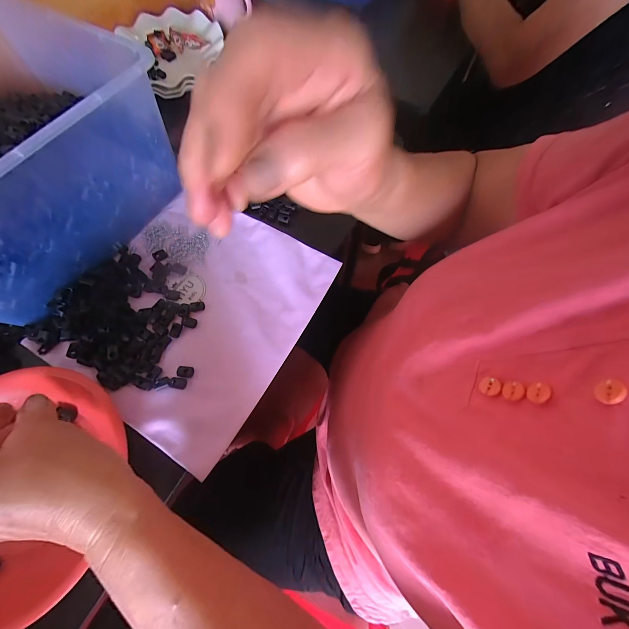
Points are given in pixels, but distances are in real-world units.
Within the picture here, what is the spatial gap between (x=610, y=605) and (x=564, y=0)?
0.66 meters

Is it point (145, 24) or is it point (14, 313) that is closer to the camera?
point (14, 313)

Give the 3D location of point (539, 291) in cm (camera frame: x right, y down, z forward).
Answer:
(14.1, -1.4, 17.8)

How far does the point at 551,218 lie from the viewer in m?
0.19

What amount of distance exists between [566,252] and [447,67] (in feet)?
2.46

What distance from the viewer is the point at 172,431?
10.53 inches

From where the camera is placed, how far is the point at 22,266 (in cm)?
25.4

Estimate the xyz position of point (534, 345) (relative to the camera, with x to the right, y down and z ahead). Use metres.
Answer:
(0.131, 0.018, 0.170)

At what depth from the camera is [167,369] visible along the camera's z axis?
29.3cm

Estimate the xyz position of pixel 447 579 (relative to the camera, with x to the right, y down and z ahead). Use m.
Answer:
(0.068, 0.135, 0.146)

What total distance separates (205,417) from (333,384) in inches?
8.66

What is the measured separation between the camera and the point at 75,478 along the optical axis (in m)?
0.17

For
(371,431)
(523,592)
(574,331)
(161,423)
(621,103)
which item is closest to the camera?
(523,592)

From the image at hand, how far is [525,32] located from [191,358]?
2.160 ft

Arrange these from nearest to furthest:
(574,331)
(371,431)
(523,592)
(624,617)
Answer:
(624,617) < (523,592) < (574,331) < (371,431)

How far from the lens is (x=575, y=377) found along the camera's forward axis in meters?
0.15

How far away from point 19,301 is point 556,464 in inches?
16.95

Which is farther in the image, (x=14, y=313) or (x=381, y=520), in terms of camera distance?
(x=14, y=313)

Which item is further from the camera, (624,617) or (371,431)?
(371,431)

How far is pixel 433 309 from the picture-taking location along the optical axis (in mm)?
235

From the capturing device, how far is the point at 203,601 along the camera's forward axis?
172mm

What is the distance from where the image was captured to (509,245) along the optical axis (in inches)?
8.18
